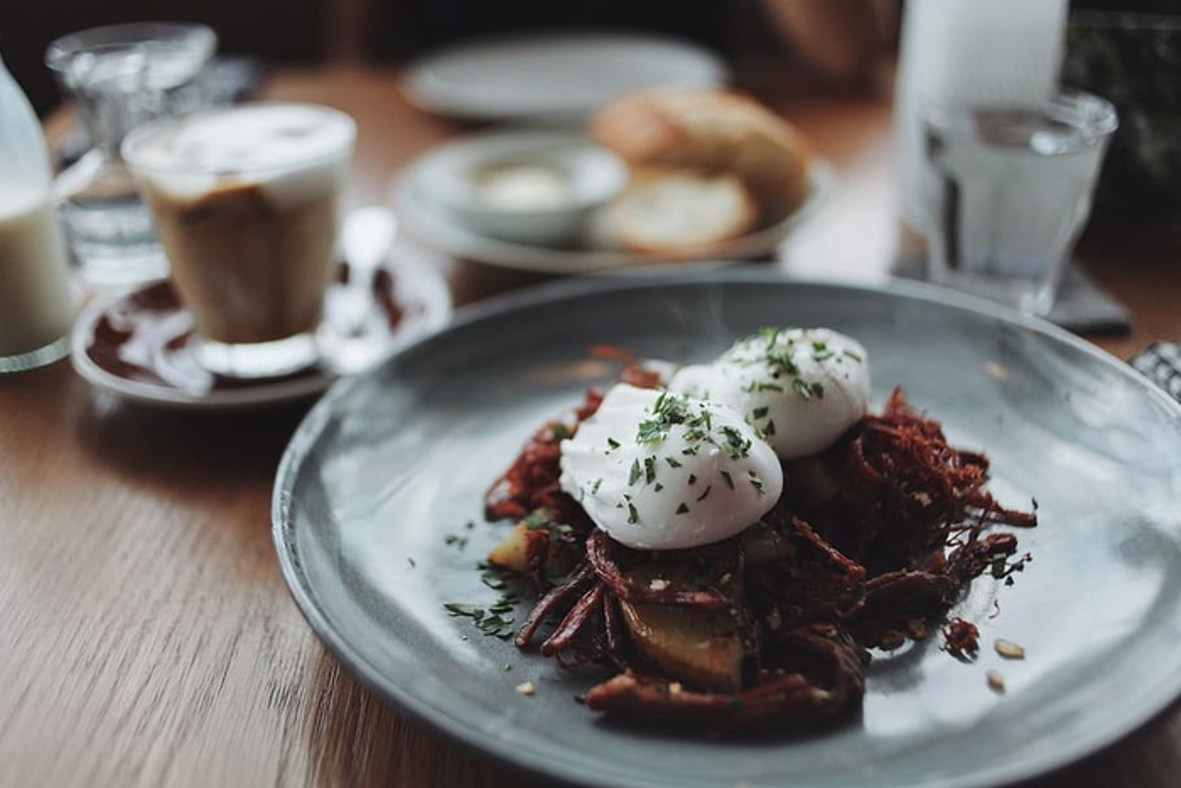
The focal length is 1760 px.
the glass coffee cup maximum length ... 9.4 centimetres
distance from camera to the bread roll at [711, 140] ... 75.5 centimetres
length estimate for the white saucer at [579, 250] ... 16.2 centimetres
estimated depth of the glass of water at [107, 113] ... 68.8 centimetres
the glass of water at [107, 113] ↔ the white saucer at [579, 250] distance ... 19.4 centimetres
